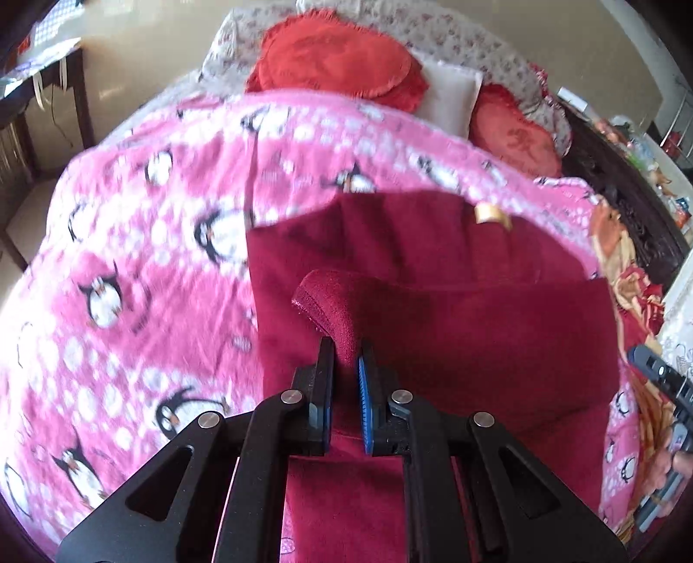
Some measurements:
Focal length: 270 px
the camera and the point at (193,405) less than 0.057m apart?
No.
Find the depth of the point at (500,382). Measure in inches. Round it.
Its depth is about 6in.
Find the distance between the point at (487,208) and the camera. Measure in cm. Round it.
22cm, roughly.
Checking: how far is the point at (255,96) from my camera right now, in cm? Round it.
Around 26cm.
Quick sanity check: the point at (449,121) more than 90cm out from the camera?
No.
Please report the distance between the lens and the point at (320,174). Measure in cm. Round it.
I'd say 21cm.
